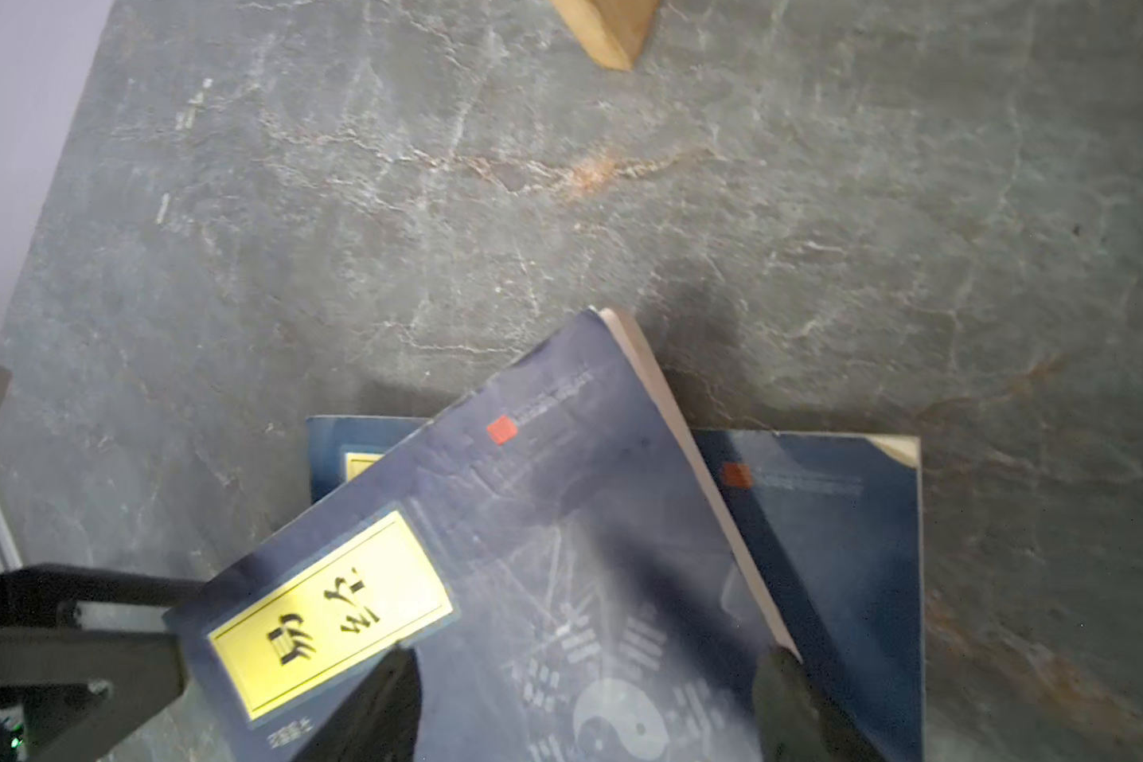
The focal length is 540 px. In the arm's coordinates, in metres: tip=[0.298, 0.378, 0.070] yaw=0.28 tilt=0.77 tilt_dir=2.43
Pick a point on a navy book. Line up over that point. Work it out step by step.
Navy book: pixel (537, 548)
Going straight down, the gripper lands at: (654, 624)
Gap right in the picture ≈ -0.030 m
Gap up in the picture ≈ 0.015 m
Picture right, in the arm's axes = (cos(yaw), sin(yaw)) = (cos(0.28), sin(0.28)) = (0.961, 0.276)
Picture up, in the arm's axes = (-sin(yaw), cos(yaw)) = (-0.276, 0.961)
Move = gap right × picture right + gap up × picture up = -0.030 × (0.961, 0.276) + 0.015 × (-0.276, 0.961) = (-0.033, 0.006) m
Target = tip + move = (0.298, 0.378) + (-0.033, 0.006) = (0.265, 0.384) m
Distance to move = √((-0.033)² + 0.006²) = 0.034 m
Lined up to begin with (within 0.02 m)? 0.034 ≥ 0.02, so no
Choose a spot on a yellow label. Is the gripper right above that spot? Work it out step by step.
Yellow label: pixel (367, 595)
Going straight down, the gripper lands at: (654, 624)
Gap right in the picture ≈ -0.086 m
Gap up in the picture ≈ 0.000 m
Picture right, in the arm's axes = (cos(yaw), sin(yaw)) = (cos(0.28), sin(0.28)) = (0.961, 0.276)
Picture up, in the arm's axes = (-sin(yaw), cos(yaw)) = (-0.276, 0.961)
Move = gap right × picture right + gap up × picture up = -0.086 × (0.961, 0.276) + 0.000 × (-0.276, 0.961) = (-0.083, -0.024) m
Target = tip + move = (0.298, 0.378) + (-0.083, -0.024) = (0.215, 0.354) m
Distance to move = √((-0.083)² + (-0.024)²) = 0.086 m
Lined up (within 0.02 m)? 0.086 ≥ 0.02, so no
